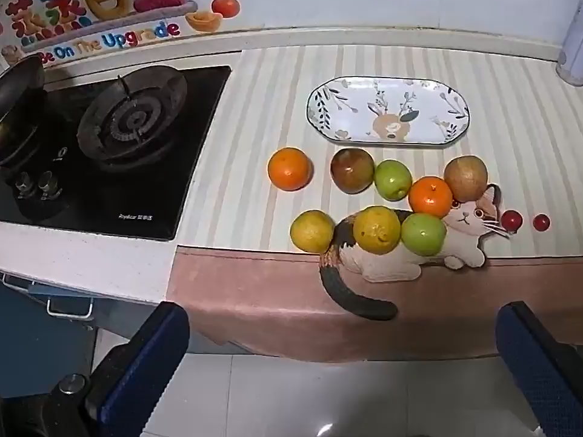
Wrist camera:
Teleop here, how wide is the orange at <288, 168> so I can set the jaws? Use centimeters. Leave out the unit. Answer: 6.8
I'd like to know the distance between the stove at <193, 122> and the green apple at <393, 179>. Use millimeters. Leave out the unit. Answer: 394
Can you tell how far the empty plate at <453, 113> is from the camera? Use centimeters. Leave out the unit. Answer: 62.3
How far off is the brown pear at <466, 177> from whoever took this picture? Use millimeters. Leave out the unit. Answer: 512
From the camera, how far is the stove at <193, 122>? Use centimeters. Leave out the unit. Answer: 65.1
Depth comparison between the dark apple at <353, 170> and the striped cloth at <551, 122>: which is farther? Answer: striped cloth
